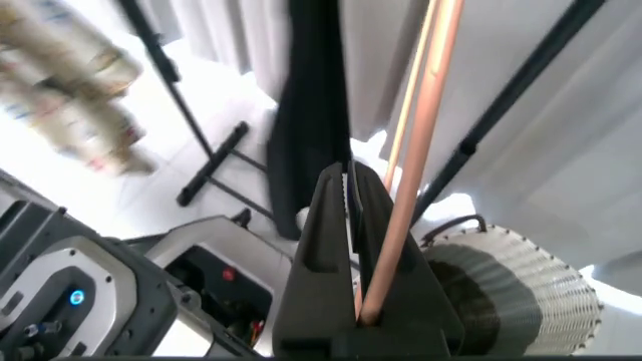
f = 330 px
The camera sees pixel <18, 327> at a depth of 364 millimetres.
Between pixel <69, 326> and pixel <157, 134>, the nearer to the camera turns out to be pixel <69, 326>.
For pixel <171, 167> versus pixel <130, 306>, closer to the camera is pixel <130, 306>.
The range from the camera to pixel <625, 332> is 998 millimetres.
By my estimate, pixel <69, 344> is 360 millimetres from the camera.
